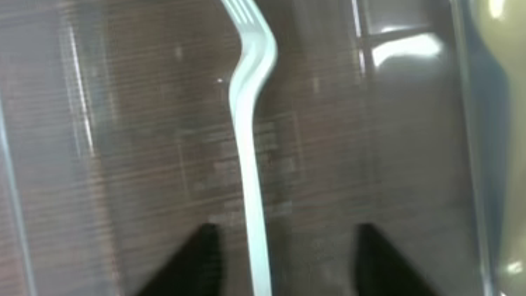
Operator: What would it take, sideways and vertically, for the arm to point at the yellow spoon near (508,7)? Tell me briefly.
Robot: I'd say 9.2 cm right and 1.7 cm up.
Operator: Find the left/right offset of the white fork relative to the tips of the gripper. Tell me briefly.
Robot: 1.5 cm left or so.
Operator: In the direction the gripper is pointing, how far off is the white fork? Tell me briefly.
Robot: Around 9.8 cm forward.
